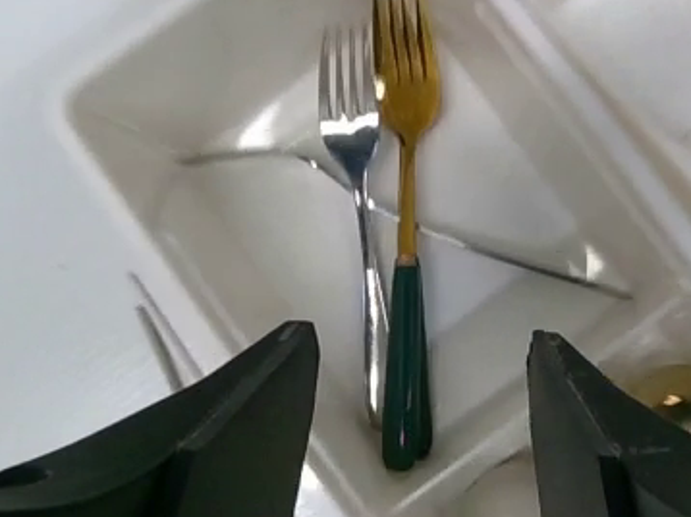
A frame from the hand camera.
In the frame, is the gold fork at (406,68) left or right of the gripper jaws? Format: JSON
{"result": "left"}
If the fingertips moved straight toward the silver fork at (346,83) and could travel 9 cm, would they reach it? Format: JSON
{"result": false}
